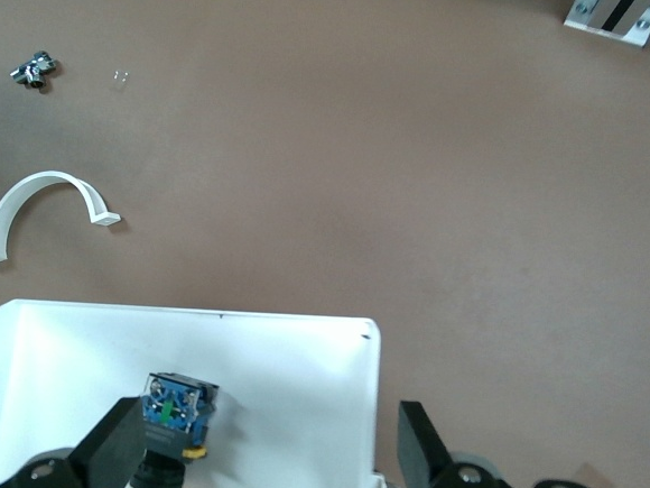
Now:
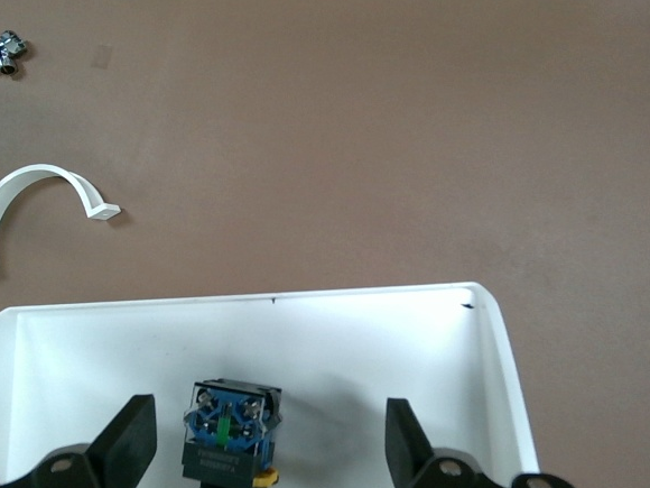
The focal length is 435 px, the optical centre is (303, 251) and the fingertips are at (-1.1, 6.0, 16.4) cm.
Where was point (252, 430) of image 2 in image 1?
[187, 413]
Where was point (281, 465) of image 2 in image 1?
[212, 444]
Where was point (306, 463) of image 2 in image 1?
[232, 445]
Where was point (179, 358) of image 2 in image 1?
[144, 353]
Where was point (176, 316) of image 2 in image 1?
[145, 321]
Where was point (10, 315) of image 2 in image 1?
[15, 306]
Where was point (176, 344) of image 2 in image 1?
[143, 342]
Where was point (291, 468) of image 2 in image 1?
[219, 447]
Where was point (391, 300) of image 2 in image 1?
[308, 325]
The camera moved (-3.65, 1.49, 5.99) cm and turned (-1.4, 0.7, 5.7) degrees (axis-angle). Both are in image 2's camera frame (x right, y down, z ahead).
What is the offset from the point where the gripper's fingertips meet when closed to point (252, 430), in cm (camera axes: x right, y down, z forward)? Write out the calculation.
Match in image 1: (187, 413)
Lens distortion: small
Without the rotation = (187, 413) rotated by (1.4, -0.7, -5.7) degrees = (198, 412)
Disparity in x = 198 - 252 = -54 px
Pixels from centre = 198 - 303 = -105 px
Depth = (focal length · move right - pixels from centre · move ahead) / disparity = (435 · (-3.65) - (-105) · 5.99) / (-54) = (-1587.75 - (-628.95)) / (-54) = -958.8 / (-54) = 17.8 cm
Right of the camera = (x - centre x) · depth / focal length = (252 - 303) · 17.8 / 435 = -2.1 cm
Down from the camera = (y - centre y) · depth / focal length = (430 - 251) · 17.8 / 435 = 7.3 cm
From the fingertips = (right, down, depth) - fingertips = (-2.1, 7.3, 17.8) - (-1.1, 6.0, 16.4) = (-1.0, 1.3, 1.4) cm
If I closed now, would that point be between the fingertips? maybe
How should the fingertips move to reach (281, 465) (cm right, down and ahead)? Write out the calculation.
Match in image 1: (212, 444)
Lens distortion: small
Without the rotation = (212, 444) rotated by (1.4, -0.7, -5.7) degrees = (226, 440)
Disparity in x = 226 - 281 = -55 px
Pixels from centre = 226 - 303 = -77 px
Depth = (focal length · move right - pixels from centre · move ahead) / disparity = (435 · (-3.65) - (-77) · 5.99) / (-55) = (-1587.75 - (-461.23)) / (-55) = -1126.52 / (-55) = 20.5 cm
Right of the camera = (x - centre x) · depth / focal length = (281 - 303) · 20.5 / 435 = -1.0 cm
Down from the camera = (y - centre y) · depth / focal length = (465 - 251) · 20.5 / 435 = 10.1 cm
From the fingertips = (right, down, depth) - fingertips = (-1.0, 10.1, 20.5) - (-1.1, 6.0, 16.4) = (0.1, 4.1, 4.1) cm
If I closed now, would that point be between the fingertips? no
